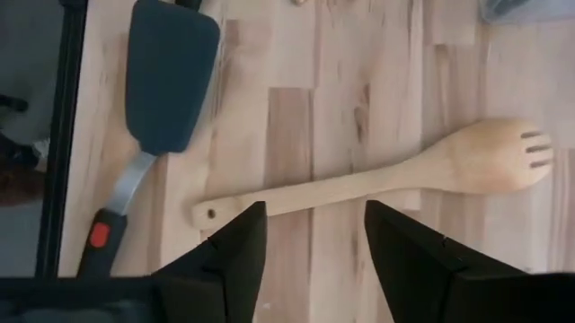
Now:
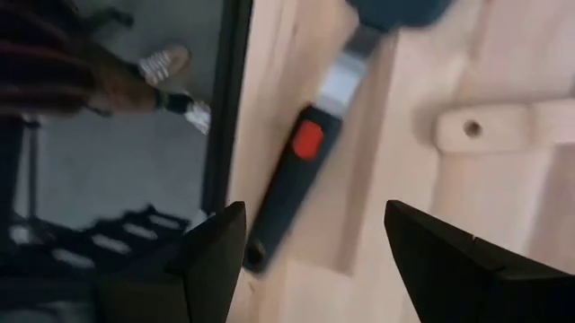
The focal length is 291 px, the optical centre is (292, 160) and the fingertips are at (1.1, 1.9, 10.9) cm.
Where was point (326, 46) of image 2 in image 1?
[122, 165]
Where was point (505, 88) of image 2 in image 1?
[227, 186]
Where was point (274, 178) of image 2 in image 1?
[82, 264]
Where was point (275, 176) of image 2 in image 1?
[82, 262]
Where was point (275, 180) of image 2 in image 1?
[82, 266]
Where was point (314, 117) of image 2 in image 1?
[104, 219]
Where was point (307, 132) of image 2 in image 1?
[98, 230]
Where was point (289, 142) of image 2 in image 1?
[88, 238]
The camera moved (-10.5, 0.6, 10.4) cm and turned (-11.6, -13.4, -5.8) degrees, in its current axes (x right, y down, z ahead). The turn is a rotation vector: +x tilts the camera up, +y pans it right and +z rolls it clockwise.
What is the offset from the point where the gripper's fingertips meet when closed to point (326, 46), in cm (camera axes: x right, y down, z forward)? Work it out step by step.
In image 1: (122, 165)
Lens distortion: small
With the camera's turn undone = (122, 165) rotated by (11.6, 13.4, 5.8) degrees = (204, 95)
Parallax in x = 204 − 326 = -122 px
Pixels from centre = 204 − 292 = -88 px
Depth = (focal length × move right − pixels from centre × move ahead) ÷ parallax = (291 × (-10.5) − (-88) × 10.4) ÷ (-122) = (-3055.5 − (-915.2)) ÷ (-122) = -2140.3 ÷ (-122) = 17.5 cm
Right of the camera = (x − centre x) × depth ÷ focal length = (326 − 292) × 17.5 ÷ 291 = 2.0 cm
Down from the camera = (y − centre y) × depth ÷ focal length = (46 − 160) × 17.5 ÷ 291 = -6.9 cm
From the fingertips = (right, down, depth) − fingertips = (2.0, -6.9, 17.5) − (1.1, 1.9, 10.9) = (0.9, -8.8, 6.6) cm
If I closed now, would that point be between the fingertips? no
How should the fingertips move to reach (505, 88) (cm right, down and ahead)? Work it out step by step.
In image 1: (227, 186)
Lens distortion: small
With the camera's turn undone = (227, 186) rotated by (11.6, 13.4, 5.8) degrees = (297, 124)
Parallax in x = 297 − 505 = -208 px
Pixels from centre = 297 − 292 = 5 px
Depth = (focal length × move right − pixels from centre × move ahead) ÷ parallax = (291 × (-10.5) − 5 × 10.4) ÷ (-208) = (-3055.5 − 52) ÷ (-208) = -3107.5 ÷ (-208) = 14.9 cm
Right of the camera = (x − centre x) × depth ÷ focal length = (505 − 292) × 14.9 ÷ 291 = 10.9 cm
Down from the camera = (y − centre y) × depth ÷ focal length = (88 − 160) × 14.9 ÷ 291 = -3.7 cm
From the fingertips = (right, down, depth) − fingertips = (10.9, -3.7, 14.9) − (1.1, 1.9, 10.9) = (9.8, -5.6, 4.0) cm
If I closed now, would that point be between the fingertips? no
